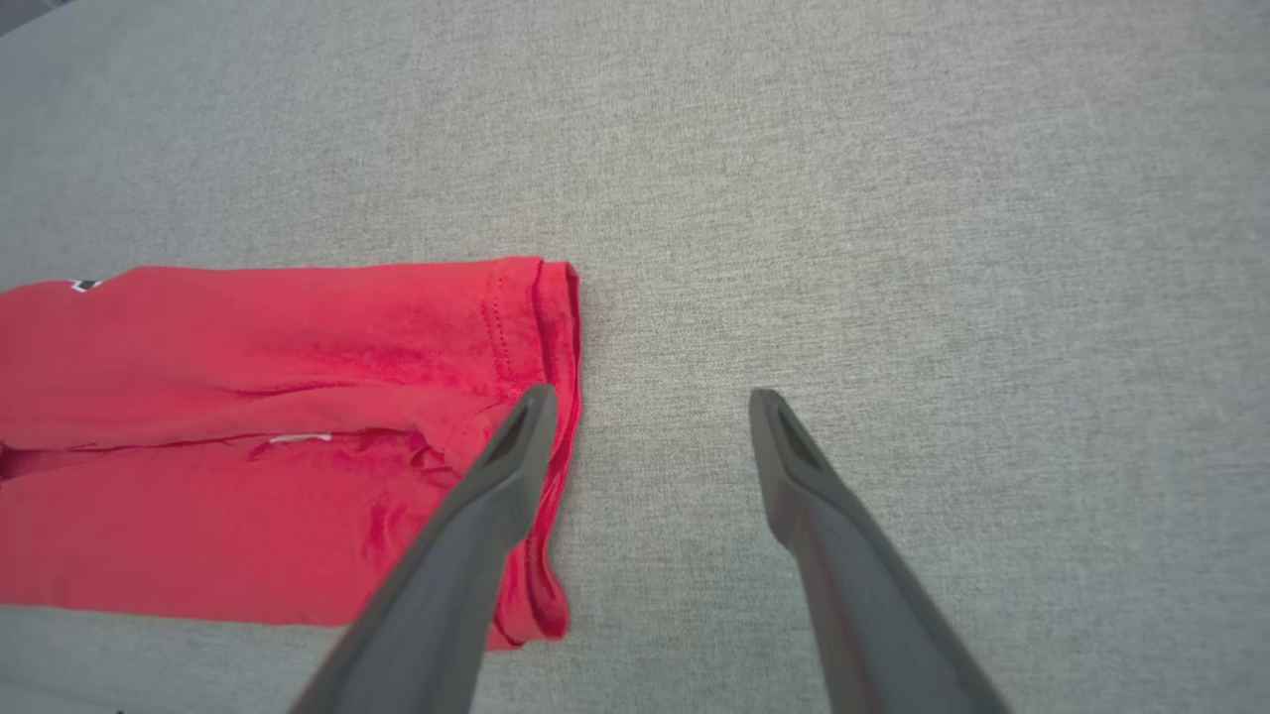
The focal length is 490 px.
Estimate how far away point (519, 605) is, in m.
0.146
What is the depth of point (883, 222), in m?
0.159
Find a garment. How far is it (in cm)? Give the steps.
Position in the image: (253, 413)
Endpoints: (290, 270), (290, 622)
Span in the image = 622 − 270 = 352 px
Real span ≈ 12.7 cm
Depth = focal length × real span ÷ span in the image = 490 × 12.7 ÷ 352 = 17.7 cm
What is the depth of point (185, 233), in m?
0.222
